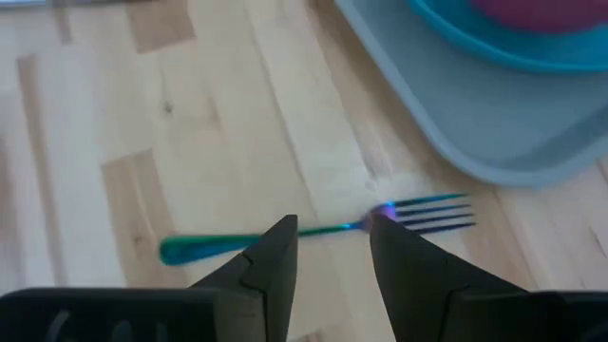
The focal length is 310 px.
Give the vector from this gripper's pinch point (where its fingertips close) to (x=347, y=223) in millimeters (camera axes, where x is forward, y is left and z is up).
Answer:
(98, -18, -15)

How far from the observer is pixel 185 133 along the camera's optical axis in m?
0.218

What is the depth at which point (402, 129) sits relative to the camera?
8.62 inches

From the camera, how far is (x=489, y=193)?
21.1 centimetres

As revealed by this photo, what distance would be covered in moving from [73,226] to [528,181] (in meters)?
0.298

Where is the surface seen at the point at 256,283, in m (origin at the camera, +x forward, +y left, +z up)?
(0.060, 0.009, -0.021)

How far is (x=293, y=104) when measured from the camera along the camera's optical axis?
0.729 feet

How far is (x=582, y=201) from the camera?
21.0cm

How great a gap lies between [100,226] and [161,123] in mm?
81

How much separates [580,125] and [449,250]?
130mm

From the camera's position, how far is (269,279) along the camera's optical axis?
0.061m

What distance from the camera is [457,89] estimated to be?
223 millimetres

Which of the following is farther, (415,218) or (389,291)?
(415,218)

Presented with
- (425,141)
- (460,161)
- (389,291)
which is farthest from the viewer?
(425,141)

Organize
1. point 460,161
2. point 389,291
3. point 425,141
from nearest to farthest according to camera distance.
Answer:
1. point 389,291
2. point 460,161
3. point 425,141

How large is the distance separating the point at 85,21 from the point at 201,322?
11.22 inches

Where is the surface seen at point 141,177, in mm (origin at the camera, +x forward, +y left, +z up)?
(212, 113, -3)

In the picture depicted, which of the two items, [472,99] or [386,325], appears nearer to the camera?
[386,325]

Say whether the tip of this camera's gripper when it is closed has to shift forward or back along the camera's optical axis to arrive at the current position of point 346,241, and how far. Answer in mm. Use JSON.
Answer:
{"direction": "forward", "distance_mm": 96}

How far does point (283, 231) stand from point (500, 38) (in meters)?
0.236

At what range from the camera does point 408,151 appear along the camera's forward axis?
0.216m

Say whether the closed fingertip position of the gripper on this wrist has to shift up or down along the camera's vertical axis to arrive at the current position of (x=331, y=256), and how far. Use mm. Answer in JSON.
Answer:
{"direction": "down", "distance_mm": 37}

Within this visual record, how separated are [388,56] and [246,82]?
0.102 meters

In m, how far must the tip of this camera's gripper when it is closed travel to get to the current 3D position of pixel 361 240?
0.104

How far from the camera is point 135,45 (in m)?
0.230

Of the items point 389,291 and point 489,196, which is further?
point 489,196

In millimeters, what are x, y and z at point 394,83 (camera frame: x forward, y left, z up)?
(207, -61, 61)
